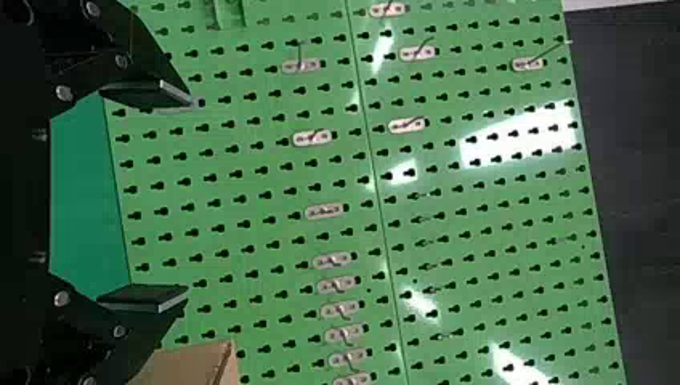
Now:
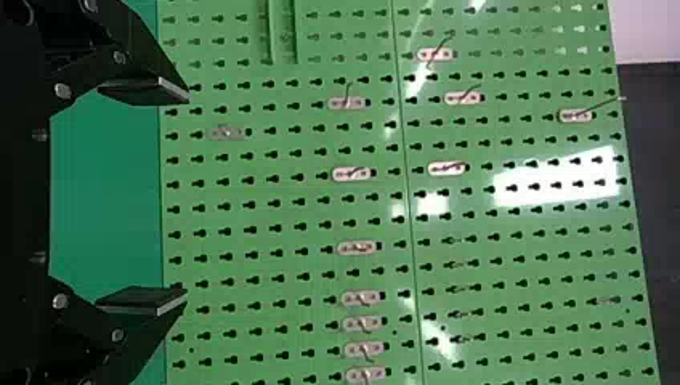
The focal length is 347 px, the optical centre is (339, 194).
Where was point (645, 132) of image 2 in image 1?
[593, 77]
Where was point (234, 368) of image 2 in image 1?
[213, 342]
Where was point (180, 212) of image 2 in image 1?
[138, 192]
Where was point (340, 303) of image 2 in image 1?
[313, 268]
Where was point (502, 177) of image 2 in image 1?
[462, 129]
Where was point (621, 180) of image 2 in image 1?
[572, 124]
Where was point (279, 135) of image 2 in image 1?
[235, 104]
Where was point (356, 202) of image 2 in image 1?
[320, 166]
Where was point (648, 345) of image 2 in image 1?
[602, 276]
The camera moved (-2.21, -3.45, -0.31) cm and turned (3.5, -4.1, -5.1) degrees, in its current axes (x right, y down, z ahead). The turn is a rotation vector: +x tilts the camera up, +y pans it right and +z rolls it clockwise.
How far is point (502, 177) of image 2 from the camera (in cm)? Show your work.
Match in image 1: (462, 129)
Lens distortion: small
With the camera's turn undone = (462, 129) rotated by (-3.5, 4.1, 5.1) degrees = (494, 162)
Shift in y = 162 - 177 = -15 px
Pixels from centre = 162 - 194 = -32 px
Depth = (focal length * move down - pixels from centre * move ahead) / shift = (347 * (-3.45) - (-32) * (-0.31)) / (-15) = (-1197.15 - 9.92) / (-15) = -1207.07 / (-15) = 80.5 cm
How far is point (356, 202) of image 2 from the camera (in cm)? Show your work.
Match in image 1: (320, 166)
Lens distortion: small
With the camera's turn undone = (320, 166) rotated by (-3.5, 4.1, 5.1) degrees = (346, 187)
Shift in y = 187 - 202 = -15 px
Pixels from centre = 187 - 194 = -7 px
Depth = (focal length * move down - pixels from centre * move ahead) / shift = (347 * (-3.45) - (-7) * (-0.31)) / (-15) = (-1197.15 - 2.17) / (-15) = -1199.32 / (-15) = 80.0 cm
